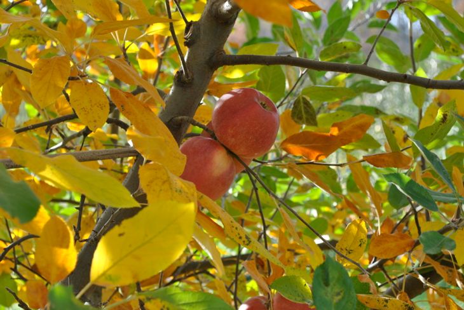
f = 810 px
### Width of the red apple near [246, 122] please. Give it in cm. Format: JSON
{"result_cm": 7.4}

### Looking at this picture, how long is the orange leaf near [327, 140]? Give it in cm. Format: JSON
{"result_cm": 9.9}

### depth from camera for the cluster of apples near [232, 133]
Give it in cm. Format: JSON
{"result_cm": 83.8}

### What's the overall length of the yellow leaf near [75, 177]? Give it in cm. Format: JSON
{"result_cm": 9.8}

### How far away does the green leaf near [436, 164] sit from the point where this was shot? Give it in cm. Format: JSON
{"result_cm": 75.5}

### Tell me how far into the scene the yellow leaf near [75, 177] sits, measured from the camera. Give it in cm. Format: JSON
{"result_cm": 56.7}

